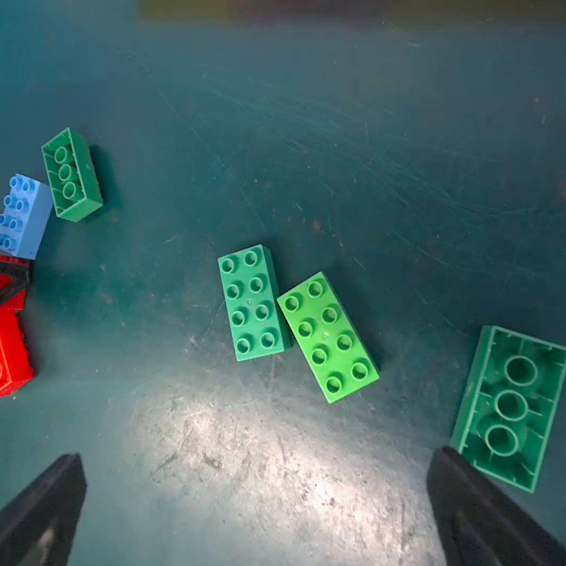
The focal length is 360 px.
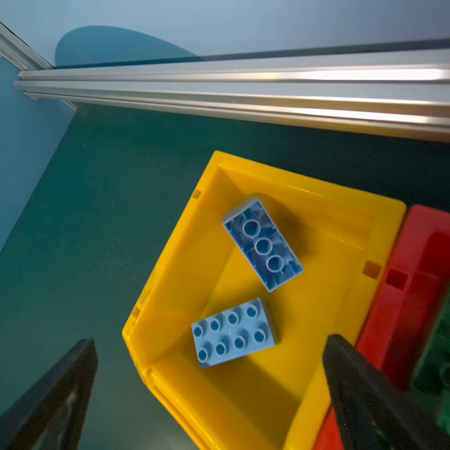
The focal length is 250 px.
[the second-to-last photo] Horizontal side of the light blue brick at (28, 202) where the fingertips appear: right
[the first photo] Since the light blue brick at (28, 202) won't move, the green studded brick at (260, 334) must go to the left in the image to meet it.
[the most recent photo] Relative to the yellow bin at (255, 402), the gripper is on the left.
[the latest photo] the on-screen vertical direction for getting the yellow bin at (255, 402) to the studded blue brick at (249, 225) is up
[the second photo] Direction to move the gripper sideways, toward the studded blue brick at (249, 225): right.
